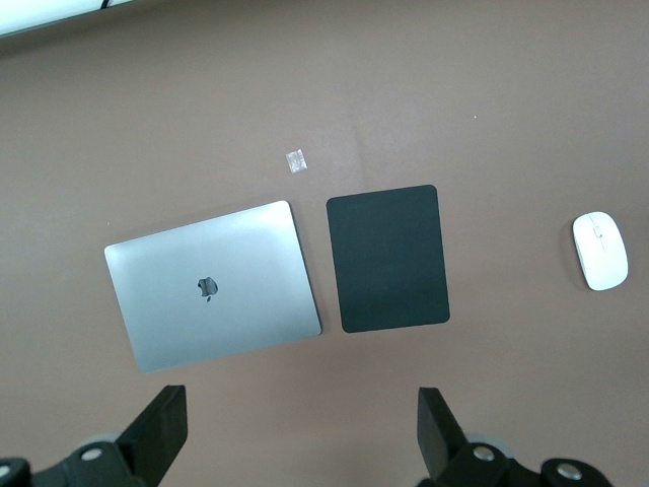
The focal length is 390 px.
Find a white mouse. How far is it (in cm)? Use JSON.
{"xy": [598, 238], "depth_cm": 54.6}
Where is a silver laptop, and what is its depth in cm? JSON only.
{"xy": [215, 288], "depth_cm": 59.9}
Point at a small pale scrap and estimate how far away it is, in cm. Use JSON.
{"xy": [296, 157], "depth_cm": 58.5}
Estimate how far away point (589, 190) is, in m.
0.559
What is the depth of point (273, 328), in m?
0.601
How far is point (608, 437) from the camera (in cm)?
59.0
